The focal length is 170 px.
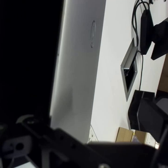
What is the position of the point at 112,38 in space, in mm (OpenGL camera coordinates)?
(75, 122, -470)

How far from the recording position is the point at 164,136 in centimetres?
10.0

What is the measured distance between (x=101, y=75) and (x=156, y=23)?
74.3 cm

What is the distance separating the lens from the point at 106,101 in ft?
1.57

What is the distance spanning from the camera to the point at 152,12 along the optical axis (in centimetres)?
87.3

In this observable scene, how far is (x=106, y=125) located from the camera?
50.4 cm

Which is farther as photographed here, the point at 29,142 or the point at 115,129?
the point at 115,129

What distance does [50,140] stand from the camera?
0.285 ft

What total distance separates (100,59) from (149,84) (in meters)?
0.68

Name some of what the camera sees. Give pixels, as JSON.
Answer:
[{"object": "lid", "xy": [79, 70]}]

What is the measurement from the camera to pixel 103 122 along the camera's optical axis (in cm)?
48.0

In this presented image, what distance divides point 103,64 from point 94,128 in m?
0.16

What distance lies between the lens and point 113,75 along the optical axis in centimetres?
51.2

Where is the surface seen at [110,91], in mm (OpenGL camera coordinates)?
(75, -22, -503)

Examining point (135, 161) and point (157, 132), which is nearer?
point (135, 161)

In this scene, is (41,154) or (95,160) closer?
(95,160)

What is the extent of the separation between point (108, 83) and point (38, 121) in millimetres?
380

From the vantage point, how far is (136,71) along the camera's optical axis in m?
0.72
